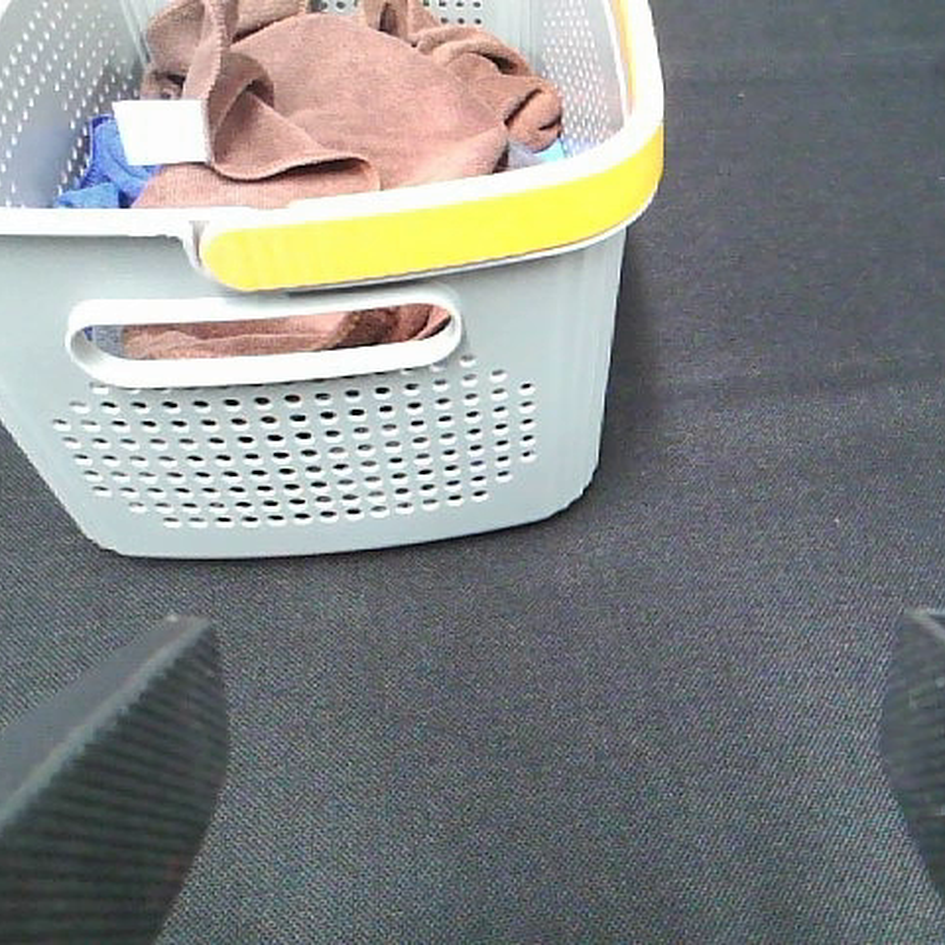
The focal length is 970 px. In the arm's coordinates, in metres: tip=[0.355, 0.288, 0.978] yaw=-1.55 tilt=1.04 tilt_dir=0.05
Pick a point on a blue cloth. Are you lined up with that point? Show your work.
Blue cloth: at (103, 172)
Spot straight below the gripper: below the image
Offset right in the image: about -0.222 m
Offset up in the image: about 0.341 m
Image right, in the arm's axes = (cos(yaw), sin(yaw)) = (cos(-1.55), sin(-1.55)) = (0.021, -1.000)
Image up, in the arm's axes = (-sin(yaw), cos(yaw)) = (1.000, 0.021)
Move = offset right * image right + offset up * image up = -0.222 * (0.021, -1.000) + 0.341 * (1.000, 0.021) = (0.336, 0.229) m
Target = tip + move = (0.355, 0.288) + (0.336, 0.229) = (0.691, 0.517) m
Distance to move = sqrt(0.336^2 + 0.229^2) = 0.407 m
Lined up (within 0.02 m)? 0.407 >= 0.02, so no
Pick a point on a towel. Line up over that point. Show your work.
Towel: at (329, 99)
Spot straight below the gripper: below the image
Offset right in the image: about -0.120 m
Offset up in the image: about 0.396 m
Image right, in the arm's axes = (cos(yaw), sin(yaw)) = (cos(-1.55), sin(-1.55)) = (0.021, -1.000)
Image up, in the arm's axes = (-sin(yaw), cos(yaw)) = (1.000, 0.021)
Move = offset right * image right + offset up * image up = -0.120 * (0.021, -1.000) + 0.396 * (1.000, 0.021) = (0.393, 0.128) m
Target = tip + move = (0.355, 0.288) + (0.393, 0.128) = (0.748, 0.416) m
Distance to move = sqrt(0.393^2 + 0.128^2) = 0.413 m
Already lined up (within 0.02 m)? 0.413 >= 0.02, so no
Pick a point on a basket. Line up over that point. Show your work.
Basket: at (321, 443)
Spot straight below the gripper: below the image
Offset right in the image: about -0.088 m
Offset up in the image: about 0.166 m
Image right, in the arm's axes = (cos(yaw), sin(yaw)) = (cos(-1.55), sin(-1.55)) = (0.021, -1.000)
Image up, in the arm's axes = (-sin(yaw), cos(yaw)) = (1.000, 0.021)
Move = offset right * image right + offset up * image up = -0.088 * (0.021, -1.000) + 0.166 * (1.000, 0.021) = (0.164, 0.091) m
Target = tip + move = (0.355, 0.288) + (0.164, 0.091) = (0.519, 0.379) m
Distance to move = sqrt(0.164^2 + 0.091^2) = 0.188 m
Already lined up (within 0.02 m)? 0.188 >= 0.02, so no
